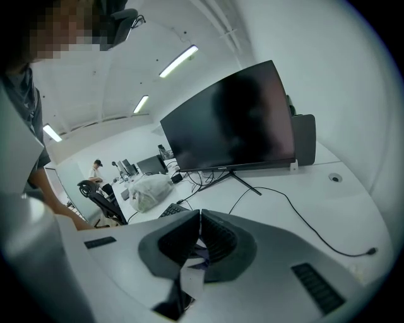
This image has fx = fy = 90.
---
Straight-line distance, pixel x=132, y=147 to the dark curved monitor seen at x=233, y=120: 477.4 cm.
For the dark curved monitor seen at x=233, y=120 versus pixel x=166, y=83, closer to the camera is the dark curved monitor seen at x=233, y=120.
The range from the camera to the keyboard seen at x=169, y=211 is 44.0 cm.
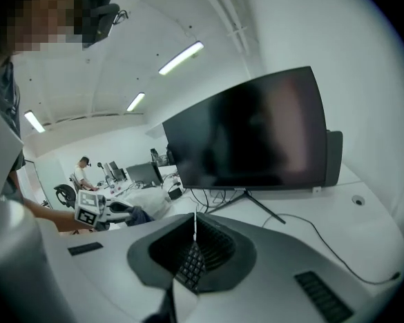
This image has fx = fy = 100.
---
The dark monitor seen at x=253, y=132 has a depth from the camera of 30.8 cm.
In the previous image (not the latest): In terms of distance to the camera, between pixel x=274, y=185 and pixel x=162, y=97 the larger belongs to pixel x=162, y=97.
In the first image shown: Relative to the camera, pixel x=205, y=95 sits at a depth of 34.3 cm.
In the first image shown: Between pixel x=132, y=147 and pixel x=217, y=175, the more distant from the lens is pixel x=132, y=147.
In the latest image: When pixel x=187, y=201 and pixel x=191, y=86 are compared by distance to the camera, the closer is pixel x=187, y=201.
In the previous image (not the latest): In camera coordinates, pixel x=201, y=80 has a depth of 252.3 cm.
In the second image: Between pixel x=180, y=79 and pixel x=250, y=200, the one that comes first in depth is pixel x=250, y=200.
